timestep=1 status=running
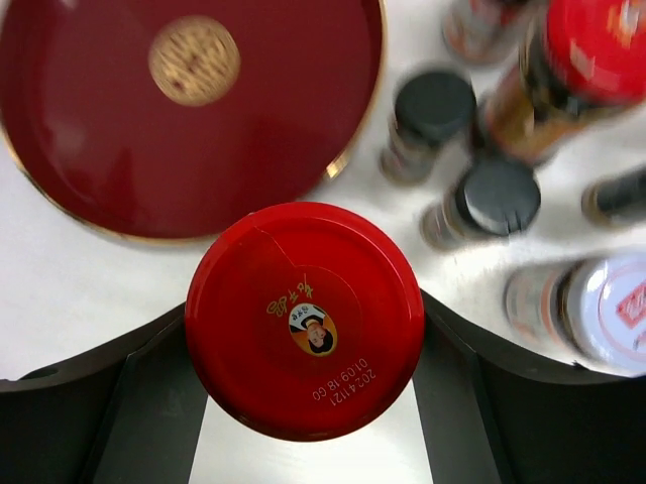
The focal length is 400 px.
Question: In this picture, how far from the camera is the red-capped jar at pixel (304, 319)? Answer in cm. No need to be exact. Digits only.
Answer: 11

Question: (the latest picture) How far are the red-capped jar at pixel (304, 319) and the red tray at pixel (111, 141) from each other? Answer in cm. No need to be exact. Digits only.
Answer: 28

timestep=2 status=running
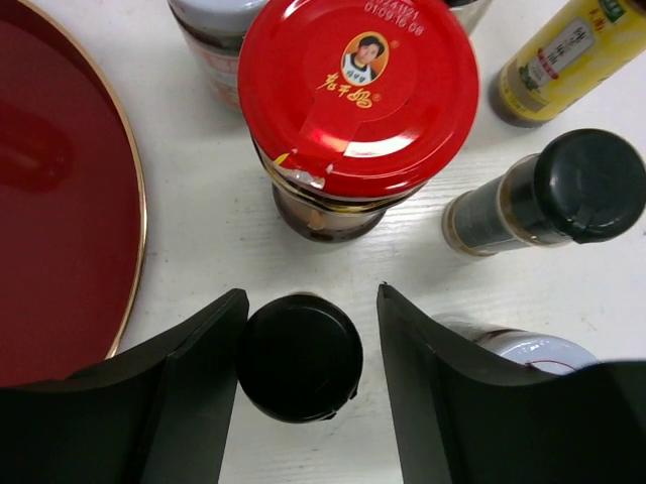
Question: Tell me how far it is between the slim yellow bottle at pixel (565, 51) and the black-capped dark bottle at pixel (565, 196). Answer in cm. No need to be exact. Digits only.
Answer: 9

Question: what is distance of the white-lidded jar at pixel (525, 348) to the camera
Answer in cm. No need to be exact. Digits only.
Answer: 14

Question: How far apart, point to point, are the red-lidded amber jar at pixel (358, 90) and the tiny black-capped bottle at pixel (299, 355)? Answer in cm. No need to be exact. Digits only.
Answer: 8

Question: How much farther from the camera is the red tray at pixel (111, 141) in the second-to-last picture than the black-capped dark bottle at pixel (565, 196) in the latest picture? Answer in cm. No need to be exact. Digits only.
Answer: 18

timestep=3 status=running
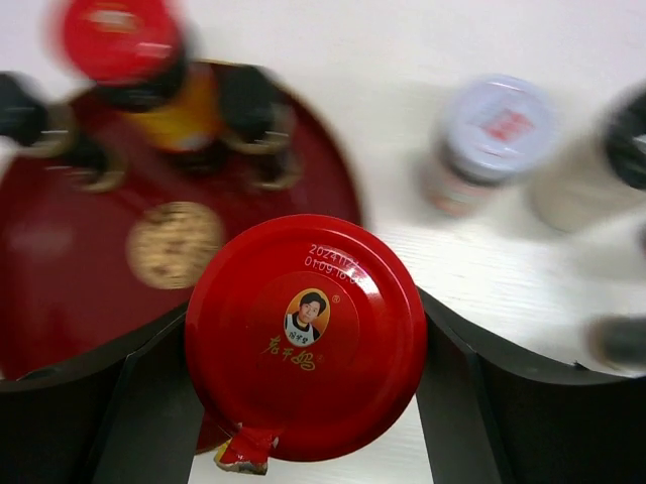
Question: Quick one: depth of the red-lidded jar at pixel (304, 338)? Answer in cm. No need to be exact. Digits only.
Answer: 10

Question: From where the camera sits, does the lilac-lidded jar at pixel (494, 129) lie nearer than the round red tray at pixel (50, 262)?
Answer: yes

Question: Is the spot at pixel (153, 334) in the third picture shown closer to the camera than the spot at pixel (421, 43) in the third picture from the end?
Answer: yes

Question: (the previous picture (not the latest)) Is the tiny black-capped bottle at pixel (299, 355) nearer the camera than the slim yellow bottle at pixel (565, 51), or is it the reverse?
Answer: tiny black-capped bottle

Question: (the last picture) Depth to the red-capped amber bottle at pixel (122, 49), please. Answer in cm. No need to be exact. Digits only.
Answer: 20

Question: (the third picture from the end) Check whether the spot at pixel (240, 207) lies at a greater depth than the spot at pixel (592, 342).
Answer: yes

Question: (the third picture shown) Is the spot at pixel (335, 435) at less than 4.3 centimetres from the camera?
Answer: no

